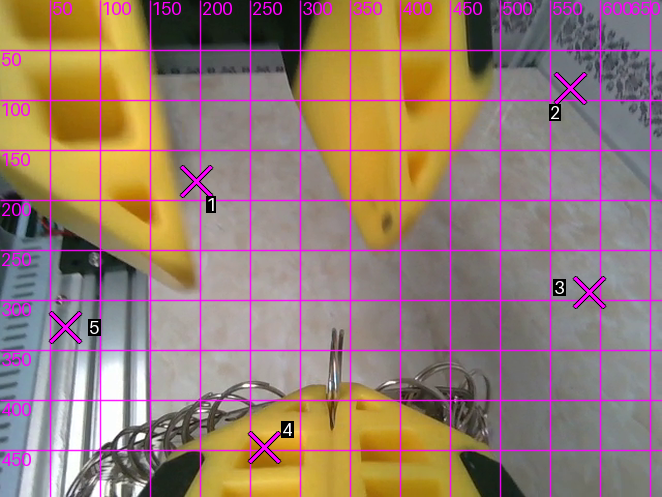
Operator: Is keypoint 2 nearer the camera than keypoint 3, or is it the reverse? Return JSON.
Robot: {"value": "keypoint 3"}
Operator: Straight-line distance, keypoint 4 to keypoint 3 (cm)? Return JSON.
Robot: {"value_cm": 51.2}
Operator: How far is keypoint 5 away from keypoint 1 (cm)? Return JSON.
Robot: {"value_cm": 21.3}
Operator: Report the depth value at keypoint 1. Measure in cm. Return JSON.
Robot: {"value_cm": 49.3}
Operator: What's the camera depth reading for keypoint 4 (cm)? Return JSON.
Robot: {"value_cm": 7.2}
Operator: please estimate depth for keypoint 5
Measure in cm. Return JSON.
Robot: {"value_cm": 36.9}
